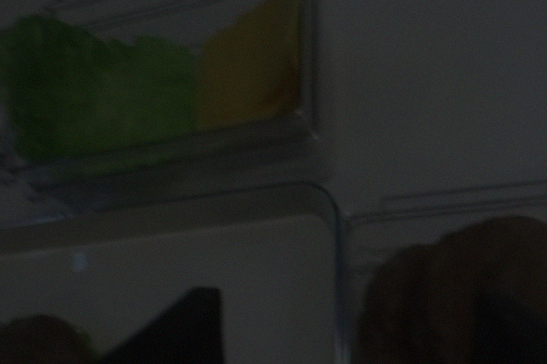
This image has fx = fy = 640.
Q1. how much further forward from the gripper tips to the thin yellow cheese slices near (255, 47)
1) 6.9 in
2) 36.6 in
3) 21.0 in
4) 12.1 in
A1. 4

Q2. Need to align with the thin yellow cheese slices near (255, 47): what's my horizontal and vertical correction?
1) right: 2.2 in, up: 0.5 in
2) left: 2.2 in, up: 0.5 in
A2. 2

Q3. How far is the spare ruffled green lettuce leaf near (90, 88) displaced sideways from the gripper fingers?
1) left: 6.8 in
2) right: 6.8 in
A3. 1

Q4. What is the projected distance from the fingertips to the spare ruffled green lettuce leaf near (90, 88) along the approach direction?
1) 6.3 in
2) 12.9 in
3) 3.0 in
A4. 2

